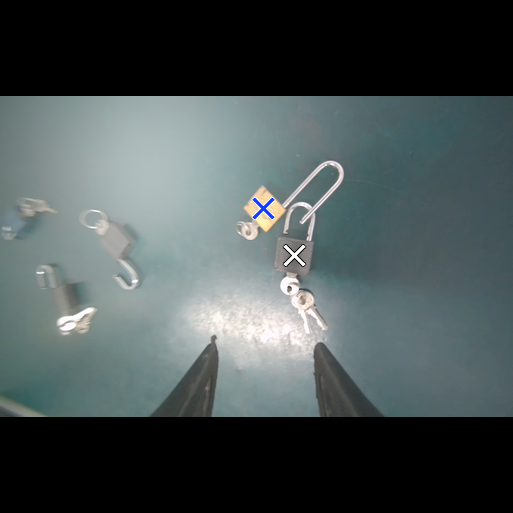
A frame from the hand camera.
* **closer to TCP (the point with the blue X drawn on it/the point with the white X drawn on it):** the point with the white X drawn on it
